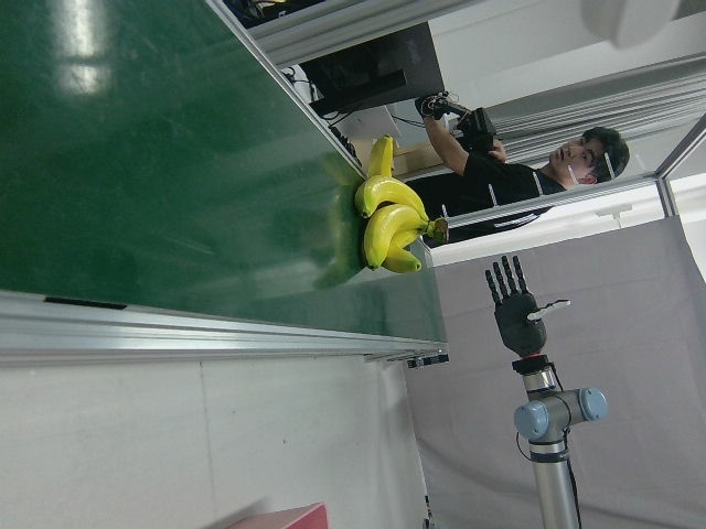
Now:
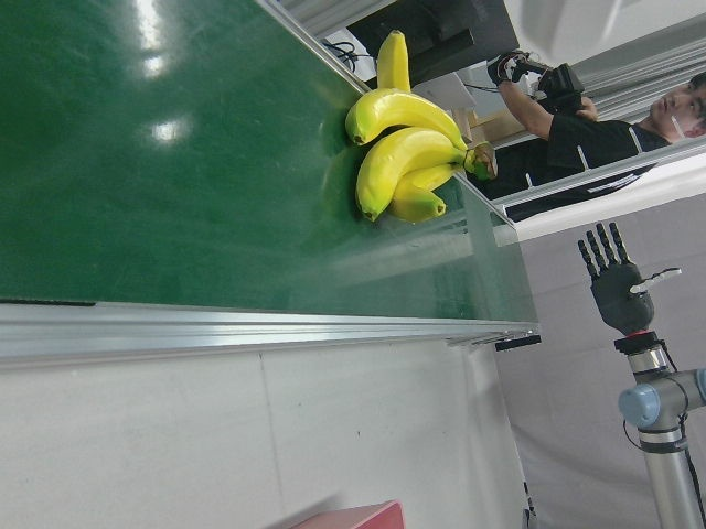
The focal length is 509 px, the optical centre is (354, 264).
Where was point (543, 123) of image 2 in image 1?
[459, 160]
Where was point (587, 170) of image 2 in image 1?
[495, 206]
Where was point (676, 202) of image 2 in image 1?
[568, 241]
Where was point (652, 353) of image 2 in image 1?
[543, 374]
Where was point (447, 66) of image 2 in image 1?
[379, 100]
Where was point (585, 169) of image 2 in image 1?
[493, 205]
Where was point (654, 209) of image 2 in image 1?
[550, 246]
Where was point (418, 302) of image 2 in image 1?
[355, 319]
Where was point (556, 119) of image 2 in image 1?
[471, 157]
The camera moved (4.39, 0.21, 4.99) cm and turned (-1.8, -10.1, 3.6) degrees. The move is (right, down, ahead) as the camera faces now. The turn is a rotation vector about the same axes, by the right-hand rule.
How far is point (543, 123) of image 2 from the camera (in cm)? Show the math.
Match in image 1: (459, 160)
Lens distortion: small
Without the rotation = (459, 160) rotated by (1.8, 10.1, -3.6) degrees = (550, 127)
Parallax in x = 550 - 543 = 7 px, too small to triangulate
Estimated depth: about 171.7 cm
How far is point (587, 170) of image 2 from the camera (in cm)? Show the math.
Match in image 1: (495, 206)
Lens distortion: small
Without the rotation = (495, 206) rotated by (1.8, 10.1, -3.6) degrees = (594, 173)
Parallax in x = 594 - 587 = 7 px, too small to triangulate
Estimated depth: about 163.5 cm
